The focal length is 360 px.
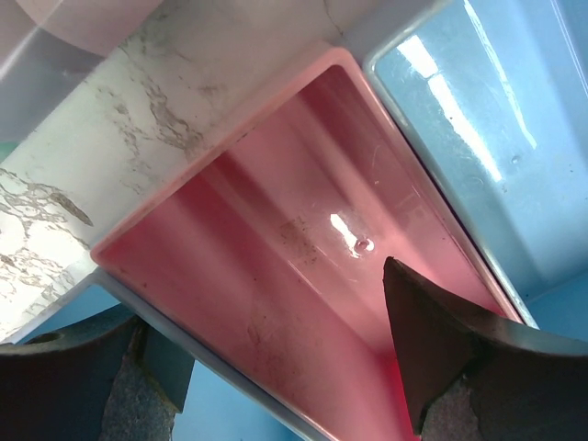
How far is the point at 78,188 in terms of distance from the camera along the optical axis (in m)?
0.154

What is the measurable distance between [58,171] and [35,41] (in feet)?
0.244

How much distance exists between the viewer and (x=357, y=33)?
5.01 inches

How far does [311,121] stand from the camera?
0.140 metres

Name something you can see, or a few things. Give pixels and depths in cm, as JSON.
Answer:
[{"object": "glossy pink tray", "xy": [276, 239], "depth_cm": 16.3}]

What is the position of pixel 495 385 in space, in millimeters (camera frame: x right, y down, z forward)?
(36, 30, 65)

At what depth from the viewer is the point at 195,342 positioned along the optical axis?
0.096 meters

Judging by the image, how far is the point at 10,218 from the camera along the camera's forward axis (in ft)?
0.526

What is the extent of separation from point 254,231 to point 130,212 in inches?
2.21

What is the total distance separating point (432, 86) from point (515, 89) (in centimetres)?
3.3

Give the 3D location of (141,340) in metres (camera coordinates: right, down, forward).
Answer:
(-0.038, 0.029, 0.087)

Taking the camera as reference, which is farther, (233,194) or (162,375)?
(233,194)

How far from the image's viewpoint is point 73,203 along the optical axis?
157mm

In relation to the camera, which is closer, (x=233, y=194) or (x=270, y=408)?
(x=270, y=408)

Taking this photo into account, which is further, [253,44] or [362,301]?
[362,301]

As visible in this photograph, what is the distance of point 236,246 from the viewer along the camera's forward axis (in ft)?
0.457

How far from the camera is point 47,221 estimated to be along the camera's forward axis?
0.161m

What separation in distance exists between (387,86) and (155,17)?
0.282ft
